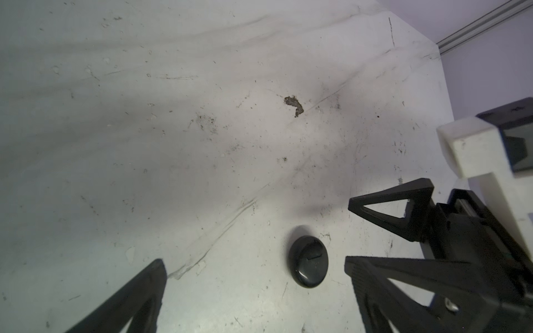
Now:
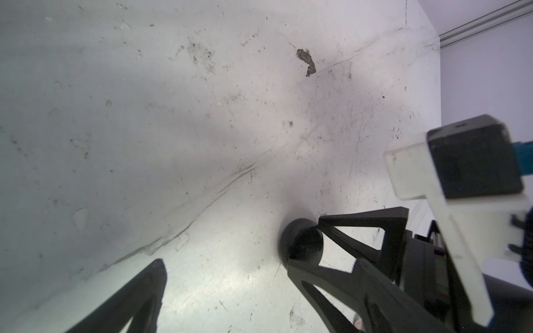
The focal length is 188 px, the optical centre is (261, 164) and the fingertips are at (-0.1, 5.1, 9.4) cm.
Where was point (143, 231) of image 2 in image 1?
[171, 260]
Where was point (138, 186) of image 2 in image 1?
[167, 227]
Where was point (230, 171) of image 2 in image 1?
[235, 206]
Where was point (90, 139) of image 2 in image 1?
[134, 198]
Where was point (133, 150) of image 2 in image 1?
[162, 201]
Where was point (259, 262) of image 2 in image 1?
[267, 283]
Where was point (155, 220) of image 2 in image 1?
[180, 252]
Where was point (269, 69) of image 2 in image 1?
[261, 119]
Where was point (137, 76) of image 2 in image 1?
[162, 148]
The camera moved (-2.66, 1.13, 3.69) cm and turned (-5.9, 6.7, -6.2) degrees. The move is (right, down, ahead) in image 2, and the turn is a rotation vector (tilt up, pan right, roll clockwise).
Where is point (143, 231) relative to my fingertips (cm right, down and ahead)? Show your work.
Same point in image 1: (171, 260)
Lens distortion: small
Corrected for the turn = (171, 260) rotated by (5.9, -6.7, 6.2) degrees = (138, 231)
Disparity in x = 138 − 143 = -5 px, too small to triangulate
Depth ≈ 11.7 cm
Right of the camera ≈ -7.4 cm
Down from the camera ≈ 3.9 cm
From the fingertips = (right, down, depth) − fingertips = (-7.4, 3.9, 11.7) − (-0.1, 5.1, 9.4) = (-7.3, -1.2, 2.3) cm
Between the fingers? no
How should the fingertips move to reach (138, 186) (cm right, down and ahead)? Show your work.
Same point in image 1: (167, 227)
Lens distortion: small, but non-square pixels can throw off triangulation
Depth ≈ 11.6 cm
Right of the camera = (x − centre x) × depth / focal length = (138 − 261) × 11.6 / 188 = -7.6 cm
Down from the camera = (y − centre y) × depth / focal length = (186 − 164) × 11.6 / 188 = 1.4 cm
From the fingertips = (right, down, depth) − fingertips = (-7.6, 1.4, 11.6) − (-0.1, 5.1, 9.4) = (-7.5, -3.7, 2.2) cm
Between the fingers? no
